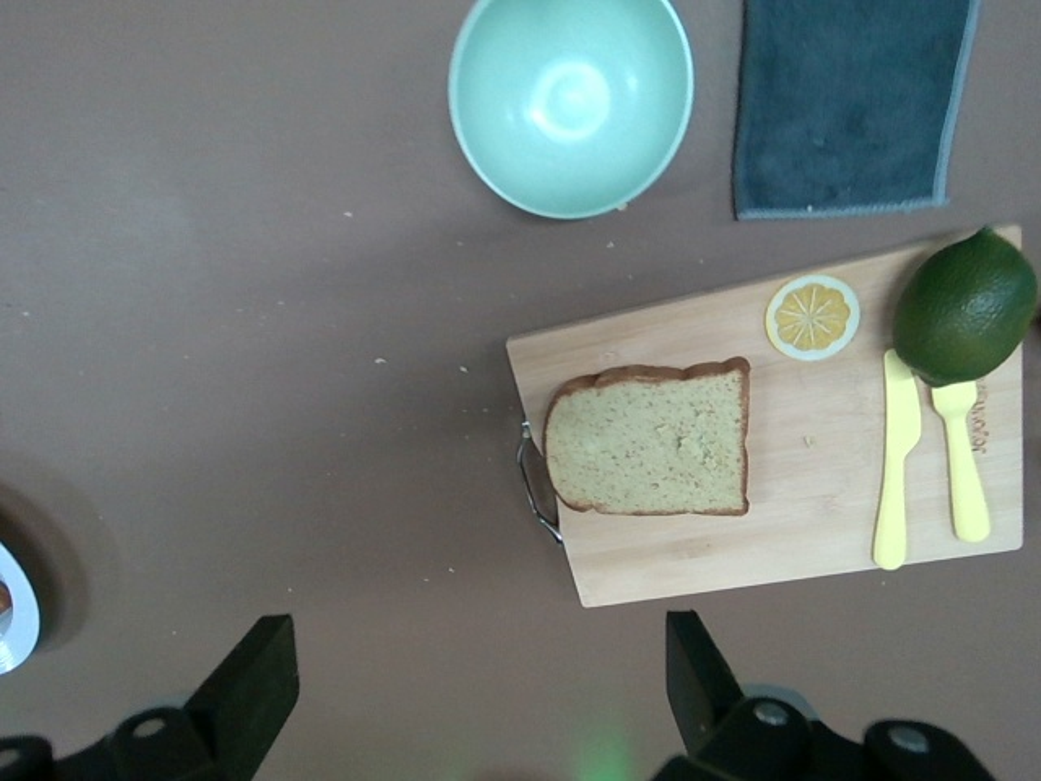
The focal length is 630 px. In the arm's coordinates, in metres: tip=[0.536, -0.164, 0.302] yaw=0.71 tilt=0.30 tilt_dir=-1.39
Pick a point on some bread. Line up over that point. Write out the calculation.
Bread: at (641, 440)
Going straight down, the gripper lands at: (568, 322)
Error right in the image ~ 0.054 m
Error up in the image ~ -0.078 m
Image right, in the arm's axes = (cos(yaw), sin(yaw)) = (cos(0.71), sin(0.71)) = (0.758, 0.652)
Image up, in the arm's axes = (-sin(yaw), cos(yaw)) = (-0.652, 0.758)
Move = error right * image right + error up * image up = 0.054 * (0.758, 0.652) + (-0.078) * (-0.652, 0.758) = (0.092, -0.024) m
Target = tip + move = (0.536, -0.164) + (0.092, -0.024) = (0.628, -0.188) m
Length of the move = sqrt(0.092**2 + (-0.024)**2) = 0.095 m
Already lined up (within 0.02 m)? 0.095 >= 0.02, so no
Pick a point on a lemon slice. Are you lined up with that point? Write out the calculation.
Lemon slice: at (815, 313)
Going straight down, the gripper lands at: (568, 322)
Error right in the image ~ 0.162 m
Error up in the image ~ 0.011 m
Image right, in the arm's axes = (cos(yaw), sin(yaw)) = (cos(0.71), sin(0.71)) = (0.758, 0.652)
Image up, in the arm's axes = (-sin(yaw), cos(yaw)) = (-0.652, 0.758)
Move = error right * image right + error up * image up = 0.162 * (0.758, 0.652) + 0.011 * (-0.652, 0.758) = (0.116, 0.114) m
Target = tip + move = (0.536, -0.164) + (0.116, 0.114) = (0.652, -0.050) m
Length of the move = sqrt(0.116**2 + 0.114**2) = 0.163 m
Lined up (within 0.02 m)? 0.163 >= 0.02, so no
